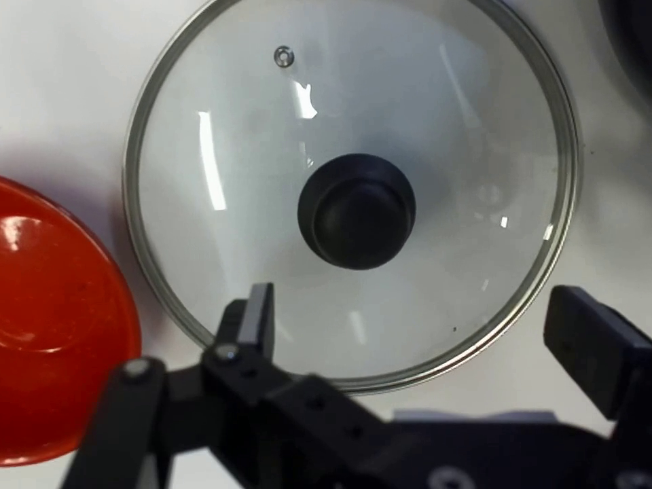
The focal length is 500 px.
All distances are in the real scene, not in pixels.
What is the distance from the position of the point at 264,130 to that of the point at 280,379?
0.19 metres

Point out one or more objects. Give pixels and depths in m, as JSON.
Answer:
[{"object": "red bowl", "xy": [9, 315], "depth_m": 0.293}, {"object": "lid", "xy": [352, 197], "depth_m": 0.231}]

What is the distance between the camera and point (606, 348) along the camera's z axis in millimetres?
131

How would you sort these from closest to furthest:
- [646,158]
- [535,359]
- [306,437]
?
1. [306,437]
2. [646,158]
3. [535,359]

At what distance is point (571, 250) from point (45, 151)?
1.014 feet

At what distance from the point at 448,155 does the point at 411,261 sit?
2.60 inches

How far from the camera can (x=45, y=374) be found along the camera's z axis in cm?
29.6

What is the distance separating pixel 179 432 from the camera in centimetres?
11.2

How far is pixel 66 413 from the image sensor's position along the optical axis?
28.0cm

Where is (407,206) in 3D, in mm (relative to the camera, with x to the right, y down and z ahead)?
(39, -18, 240)

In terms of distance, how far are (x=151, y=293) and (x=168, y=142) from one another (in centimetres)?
9.2

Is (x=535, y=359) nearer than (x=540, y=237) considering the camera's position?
No

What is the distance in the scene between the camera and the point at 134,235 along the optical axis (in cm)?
28.0

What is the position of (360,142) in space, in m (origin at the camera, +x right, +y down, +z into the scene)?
(0.019, -0.056, 0.275)

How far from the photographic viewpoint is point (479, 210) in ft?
0.96

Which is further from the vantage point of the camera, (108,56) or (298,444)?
(108,56)

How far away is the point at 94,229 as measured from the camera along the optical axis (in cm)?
28.3

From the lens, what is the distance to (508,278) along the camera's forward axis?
12.16 inches
